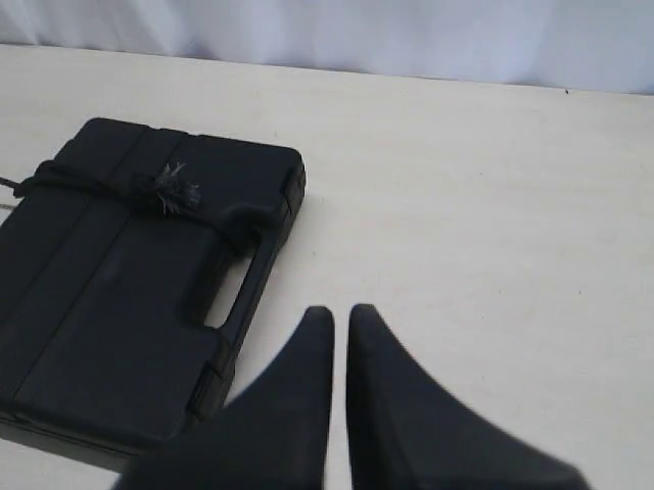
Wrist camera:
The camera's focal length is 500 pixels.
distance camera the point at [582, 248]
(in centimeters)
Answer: Somewhere near 45.3 centimeters.
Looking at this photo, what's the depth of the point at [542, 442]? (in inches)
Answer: About 13.7 inches from the camera.
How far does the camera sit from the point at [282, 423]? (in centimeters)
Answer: Depth: 6.7 centimeters.
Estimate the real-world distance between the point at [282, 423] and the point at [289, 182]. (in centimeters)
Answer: 37.6 centimeters or so.
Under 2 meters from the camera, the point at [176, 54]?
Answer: Yep.
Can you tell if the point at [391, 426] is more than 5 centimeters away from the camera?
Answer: Yep.
